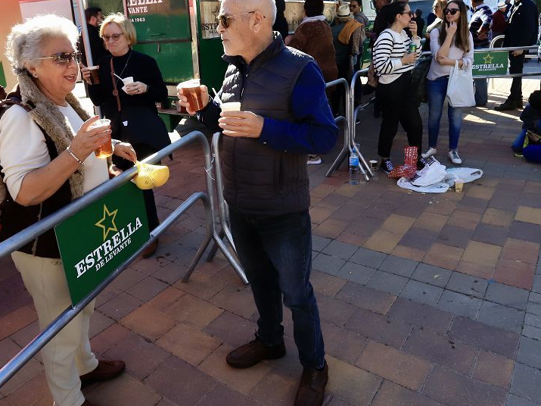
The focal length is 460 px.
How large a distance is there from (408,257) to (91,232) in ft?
8.68

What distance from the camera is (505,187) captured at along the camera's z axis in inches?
205

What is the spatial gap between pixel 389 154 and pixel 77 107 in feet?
14.2

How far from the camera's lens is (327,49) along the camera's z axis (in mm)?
5726

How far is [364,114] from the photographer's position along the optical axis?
360 inches

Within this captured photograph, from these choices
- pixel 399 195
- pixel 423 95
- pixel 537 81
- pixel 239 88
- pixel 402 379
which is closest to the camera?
pixel 239 88

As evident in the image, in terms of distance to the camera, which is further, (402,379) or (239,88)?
(402,379)

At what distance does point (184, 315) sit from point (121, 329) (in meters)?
0.42

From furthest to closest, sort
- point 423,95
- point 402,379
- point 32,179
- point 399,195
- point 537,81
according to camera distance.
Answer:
point 537,81 > point 423,95 > point 399,195 > point 402,379 > point 32,179

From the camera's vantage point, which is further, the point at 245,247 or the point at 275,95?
the point at 245,247

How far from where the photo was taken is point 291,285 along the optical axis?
2194 mm

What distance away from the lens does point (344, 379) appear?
8.38ft

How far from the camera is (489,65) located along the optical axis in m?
7.98

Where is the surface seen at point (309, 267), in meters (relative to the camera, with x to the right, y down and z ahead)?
(0.19, 0.31, 2.23)

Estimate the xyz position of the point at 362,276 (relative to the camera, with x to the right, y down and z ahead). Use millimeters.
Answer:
(701, 566, 3558)

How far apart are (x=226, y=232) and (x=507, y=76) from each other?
22.2 feet

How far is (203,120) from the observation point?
2.60m

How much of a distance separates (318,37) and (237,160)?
4.04m

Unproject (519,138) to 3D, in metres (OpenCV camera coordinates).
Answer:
(3.29, -0.85, 6.17)

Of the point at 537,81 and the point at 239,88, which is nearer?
the point at 239,88

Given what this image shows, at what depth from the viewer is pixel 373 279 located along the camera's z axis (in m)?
3.51

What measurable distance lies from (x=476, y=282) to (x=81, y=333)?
2719 millimetres

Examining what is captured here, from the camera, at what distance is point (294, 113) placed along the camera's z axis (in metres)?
2.00
